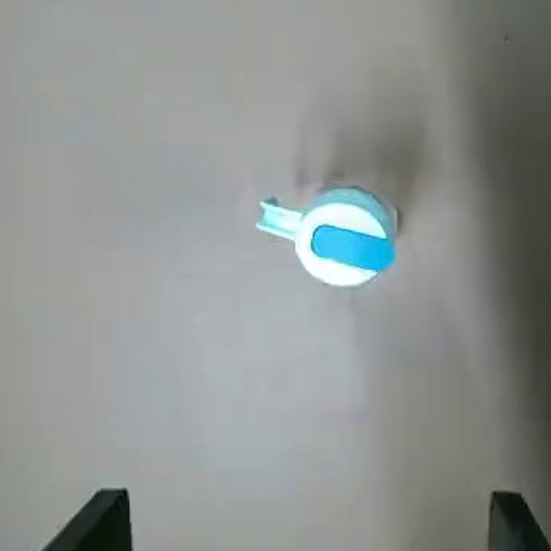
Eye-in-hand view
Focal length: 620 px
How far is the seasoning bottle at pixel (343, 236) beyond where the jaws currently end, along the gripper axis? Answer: approximately 24.5 cm
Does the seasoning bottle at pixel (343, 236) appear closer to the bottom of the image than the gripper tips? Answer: no
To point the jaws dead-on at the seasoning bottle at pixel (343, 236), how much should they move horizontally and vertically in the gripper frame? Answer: right by 0.2 cm and up by 6.3 cm
